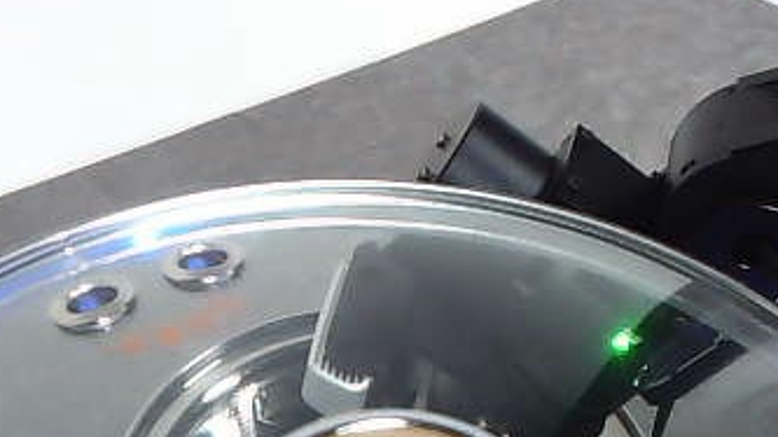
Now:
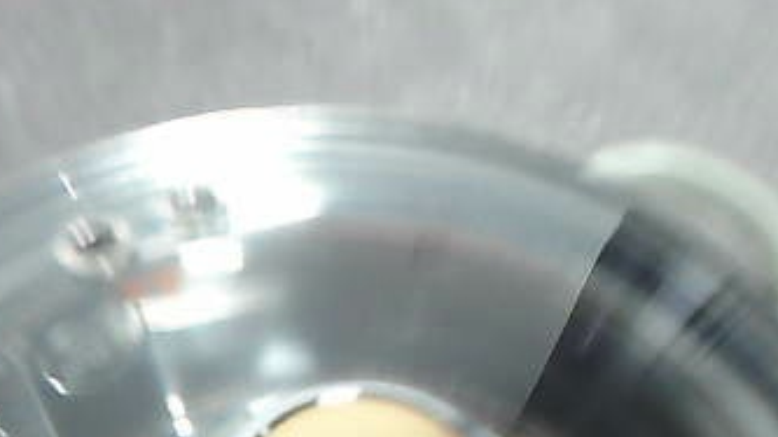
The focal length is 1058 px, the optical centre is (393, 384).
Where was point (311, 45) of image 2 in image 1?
hidden
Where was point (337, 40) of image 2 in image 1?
hidden
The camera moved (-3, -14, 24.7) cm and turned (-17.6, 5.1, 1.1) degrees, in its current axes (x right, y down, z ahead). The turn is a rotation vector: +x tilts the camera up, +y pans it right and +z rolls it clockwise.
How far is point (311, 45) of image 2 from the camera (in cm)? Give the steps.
Match in image 1: hidden, so can't triangulate
Depth by eye ≈ 46.5 cm
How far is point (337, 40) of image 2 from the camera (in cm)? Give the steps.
Match in image 1: hidden, so can't triangulate
Depth by eye ≈ 46.8 cm
